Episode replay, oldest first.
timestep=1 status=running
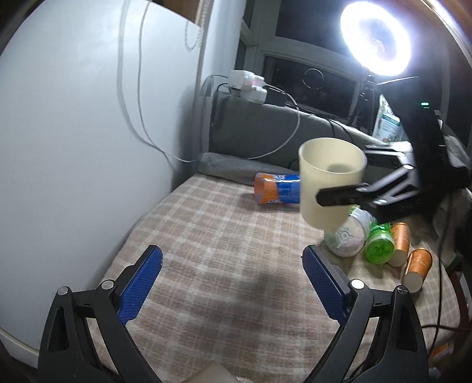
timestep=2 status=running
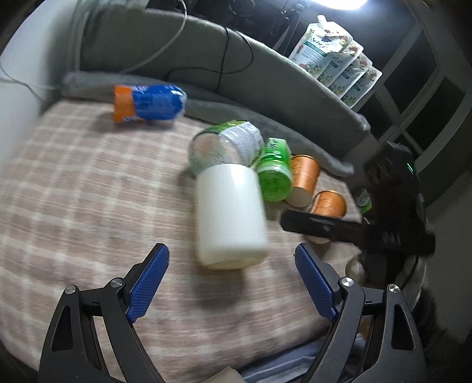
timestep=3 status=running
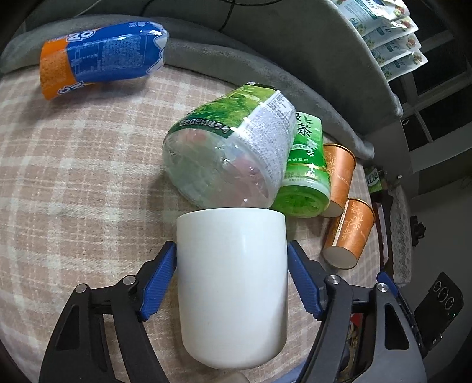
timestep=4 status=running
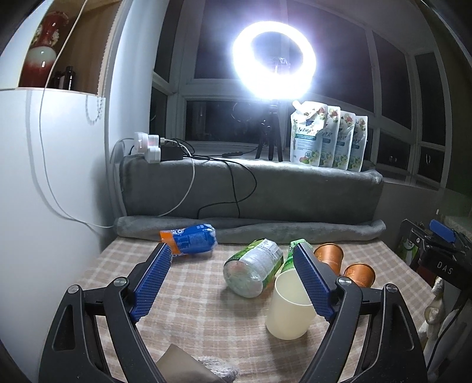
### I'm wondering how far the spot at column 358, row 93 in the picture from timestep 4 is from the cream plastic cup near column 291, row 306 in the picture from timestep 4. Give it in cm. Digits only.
163.7

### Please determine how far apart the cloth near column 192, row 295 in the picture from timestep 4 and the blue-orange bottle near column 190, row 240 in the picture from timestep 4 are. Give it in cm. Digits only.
12.1

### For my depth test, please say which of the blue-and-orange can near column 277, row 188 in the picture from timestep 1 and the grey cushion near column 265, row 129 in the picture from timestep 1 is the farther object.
grey cushion

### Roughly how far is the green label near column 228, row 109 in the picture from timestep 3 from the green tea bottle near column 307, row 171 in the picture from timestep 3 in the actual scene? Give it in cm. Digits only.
9.6

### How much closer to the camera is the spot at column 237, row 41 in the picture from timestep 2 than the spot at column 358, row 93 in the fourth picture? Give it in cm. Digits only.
79.8

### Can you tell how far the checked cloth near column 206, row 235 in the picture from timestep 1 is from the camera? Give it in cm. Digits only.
28.8

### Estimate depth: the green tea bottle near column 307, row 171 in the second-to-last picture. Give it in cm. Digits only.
15.4

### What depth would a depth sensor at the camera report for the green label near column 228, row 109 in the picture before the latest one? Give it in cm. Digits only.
9.4

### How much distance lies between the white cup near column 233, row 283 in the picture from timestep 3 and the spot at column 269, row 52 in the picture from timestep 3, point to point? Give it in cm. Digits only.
29.3

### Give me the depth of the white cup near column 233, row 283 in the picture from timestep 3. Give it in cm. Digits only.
8.1

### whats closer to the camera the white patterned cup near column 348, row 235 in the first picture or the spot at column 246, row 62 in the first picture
white patterned cup near column 348, row 235 in the first picture

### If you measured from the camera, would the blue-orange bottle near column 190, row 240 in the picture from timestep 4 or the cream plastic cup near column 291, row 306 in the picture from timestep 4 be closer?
cream plastic cup

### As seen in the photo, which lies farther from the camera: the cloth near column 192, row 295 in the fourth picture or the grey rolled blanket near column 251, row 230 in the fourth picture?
grey rolled blanket

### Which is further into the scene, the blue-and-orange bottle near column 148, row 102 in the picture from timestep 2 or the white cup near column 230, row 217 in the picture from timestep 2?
blue-and-orange bottle

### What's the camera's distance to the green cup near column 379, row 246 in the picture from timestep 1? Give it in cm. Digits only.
25.0

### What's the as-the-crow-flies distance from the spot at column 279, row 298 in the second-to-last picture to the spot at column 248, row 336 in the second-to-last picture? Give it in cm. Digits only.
2.7

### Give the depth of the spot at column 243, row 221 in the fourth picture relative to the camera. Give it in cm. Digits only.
47.6

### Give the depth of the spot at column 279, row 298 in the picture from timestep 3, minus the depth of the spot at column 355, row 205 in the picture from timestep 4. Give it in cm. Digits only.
-40.3

